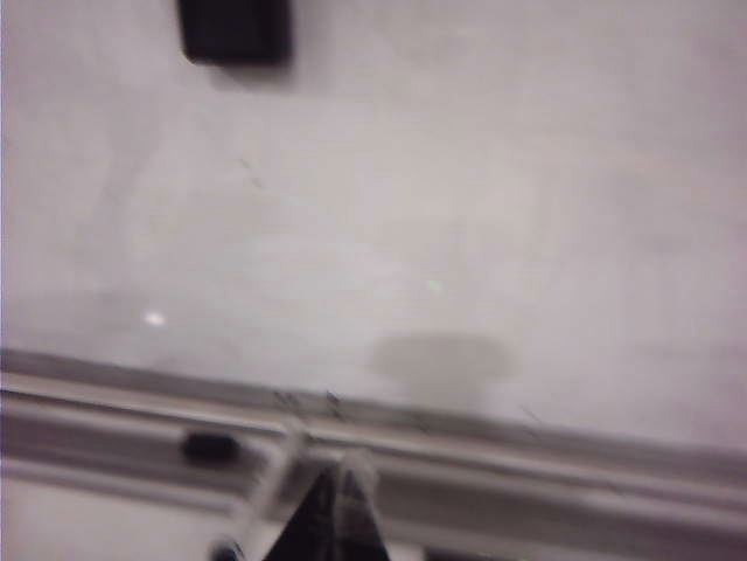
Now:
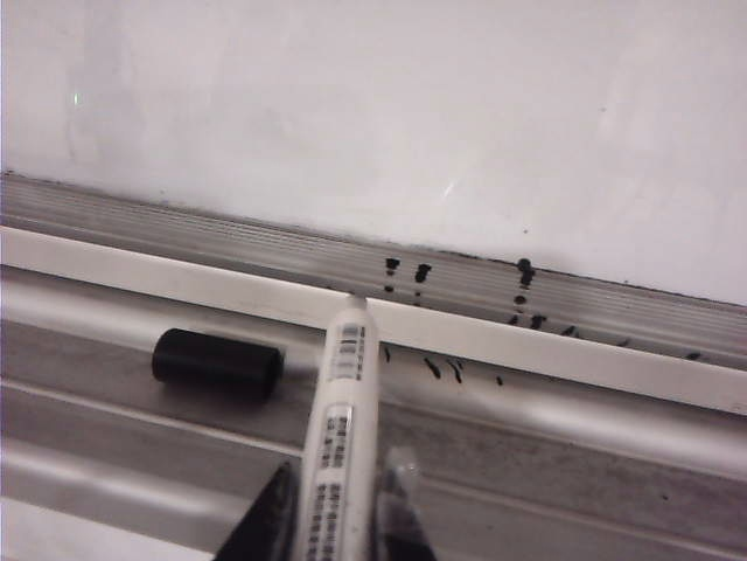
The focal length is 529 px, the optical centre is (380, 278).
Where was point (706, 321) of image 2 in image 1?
[404, 413]
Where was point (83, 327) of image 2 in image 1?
[148, 432]
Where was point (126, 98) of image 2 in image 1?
[171, 337]
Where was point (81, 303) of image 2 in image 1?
[145, 421]
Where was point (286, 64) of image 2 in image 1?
[234, 327]
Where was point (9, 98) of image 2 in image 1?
[118, 337]
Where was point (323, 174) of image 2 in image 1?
[251, 363]
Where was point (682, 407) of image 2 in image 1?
[401, 449]
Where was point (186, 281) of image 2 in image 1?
[193, 408]
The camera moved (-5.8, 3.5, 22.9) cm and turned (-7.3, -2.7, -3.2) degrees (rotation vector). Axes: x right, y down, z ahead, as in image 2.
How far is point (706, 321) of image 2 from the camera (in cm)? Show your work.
In image 1: (404, 413)
Lens distortion: small
Without the rotation = (404, 413) rotated by (7.3, 2.7, 3.2) degrees = (423, 345)
Shift in x = 423 − 706 = -283 px
Pixels from centre = 423 − 380 = 43 px
Depth = (focal length × move right − pixels from centre × move ahead) / shift = (529 × (-5.8) − 43 × 22.9) / (-283) = (-3068.2 − 984.7) / (-283) = -4052.9 / (-283) = 14.3 cm
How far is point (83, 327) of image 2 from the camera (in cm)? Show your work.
In image 1: (148, 432)
Lens distortion: small
Without the rotation = (148, 432) rotated by (7.3, 2.7, 3.2) degrees = (177, 347)
Shift in x = 177 − 83 = 94 px
Pixels from centre = 177 − 380 = -203 px
Depth = (focal length × move right − pixels from centre × move ahead) / shift = (529 × (-5.8) − (-203) × 22.9) / 94 = (-3068.2 − (-4648.7)) / 94 = 1580.5 / 94 = 16.8 cm
